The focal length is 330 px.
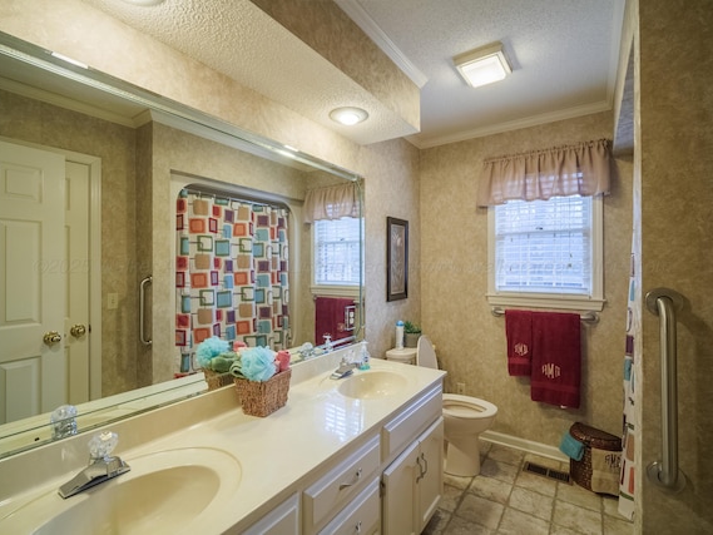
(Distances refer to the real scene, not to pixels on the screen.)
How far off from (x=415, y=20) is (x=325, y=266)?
1.29 m

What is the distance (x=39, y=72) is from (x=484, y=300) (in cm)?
278

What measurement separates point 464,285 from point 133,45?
2.54m

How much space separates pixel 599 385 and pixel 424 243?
1.64 m

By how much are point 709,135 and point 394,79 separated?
131 cm

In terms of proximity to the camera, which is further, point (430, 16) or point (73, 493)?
point (430, 16)

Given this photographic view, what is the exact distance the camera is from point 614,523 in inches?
74.4

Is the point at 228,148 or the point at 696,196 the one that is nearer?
the point at 696,196

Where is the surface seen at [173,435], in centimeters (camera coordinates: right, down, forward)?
(-62, 57, 112)

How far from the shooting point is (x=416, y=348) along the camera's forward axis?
2579 mm

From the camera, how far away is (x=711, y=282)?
86cm

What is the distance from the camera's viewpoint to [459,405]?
2.46 metres

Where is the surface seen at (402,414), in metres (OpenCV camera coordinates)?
(0.20, 0.63, 1.44)

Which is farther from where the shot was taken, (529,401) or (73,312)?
(529,401)

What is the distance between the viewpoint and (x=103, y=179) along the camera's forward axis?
41.3 inches

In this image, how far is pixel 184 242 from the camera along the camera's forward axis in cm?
129

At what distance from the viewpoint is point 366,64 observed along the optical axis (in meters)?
1.54

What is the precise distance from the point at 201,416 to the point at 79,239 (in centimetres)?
72

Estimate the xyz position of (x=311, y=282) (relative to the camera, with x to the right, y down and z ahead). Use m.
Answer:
(-0.26, 0.09, 1.91)

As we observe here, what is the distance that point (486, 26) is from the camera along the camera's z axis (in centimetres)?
155

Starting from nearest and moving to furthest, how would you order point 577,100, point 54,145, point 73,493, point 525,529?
point 73,493 → point 54,145 → point 525,529 → point 577,100

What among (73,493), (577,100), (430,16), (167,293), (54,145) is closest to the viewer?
(73,493)

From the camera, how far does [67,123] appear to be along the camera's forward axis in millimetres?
982
